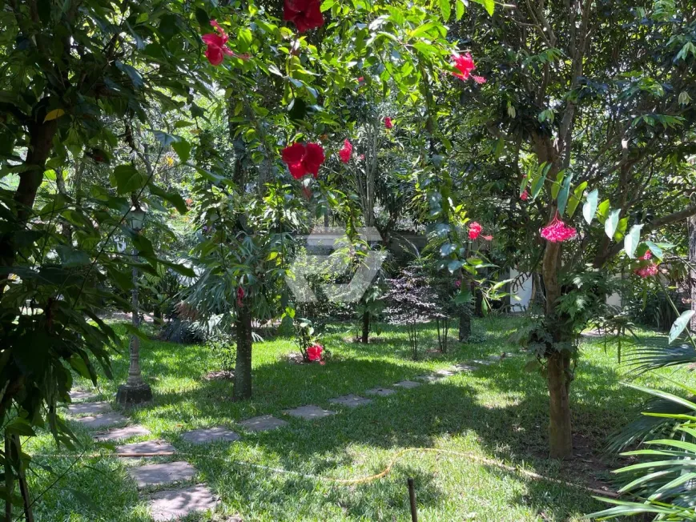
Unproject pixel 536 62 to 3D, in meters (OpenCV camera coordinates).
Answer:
(1.34, -1.41, 3.76)

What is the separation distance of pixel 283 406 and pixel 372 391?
1122mm

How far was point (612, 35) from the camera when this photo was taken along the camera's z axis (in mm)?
3983

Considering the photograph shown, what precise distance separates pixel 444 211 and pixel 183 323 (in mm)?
7689

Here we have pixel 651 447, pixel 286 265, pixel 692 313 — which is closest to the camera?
pixel 692 313

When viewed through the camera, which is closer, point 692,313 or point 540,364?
point 692,313

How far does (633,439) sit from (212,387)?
4190 mm

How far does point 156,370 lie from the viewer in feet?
21.7

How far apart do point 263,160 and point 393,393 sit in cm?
410

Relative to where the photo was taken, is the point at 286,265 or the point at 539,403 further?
the point at 539,403

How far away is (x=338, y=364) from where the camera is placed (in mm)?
7066

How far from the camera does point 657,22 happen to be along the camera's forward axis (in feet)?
10.6

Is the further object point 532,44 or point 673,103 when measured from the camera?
point 532,44

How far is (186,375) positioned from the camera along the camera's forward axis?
6.39 metres

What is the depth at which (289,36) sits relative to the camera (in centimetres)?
149

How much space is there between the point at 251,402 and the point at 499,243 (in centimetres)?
279

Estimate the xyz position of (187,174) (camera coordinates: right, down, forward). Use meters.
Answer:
(-1.62, -0.88, 5.34)

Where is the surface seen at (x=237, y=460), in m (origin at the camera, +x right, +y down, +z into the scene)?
(-0.75, 1.35, 3.58)

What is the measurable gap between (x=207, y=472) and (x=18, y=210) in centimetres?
295

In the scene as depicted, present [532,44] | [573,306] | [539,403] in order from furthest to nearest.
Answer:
[539,403] > [532,44] > [573,306]

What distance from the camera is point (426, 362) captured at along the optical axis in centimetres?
739

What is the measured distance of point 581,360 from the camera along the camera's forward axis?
770 cm

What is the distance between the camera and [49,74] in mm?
804
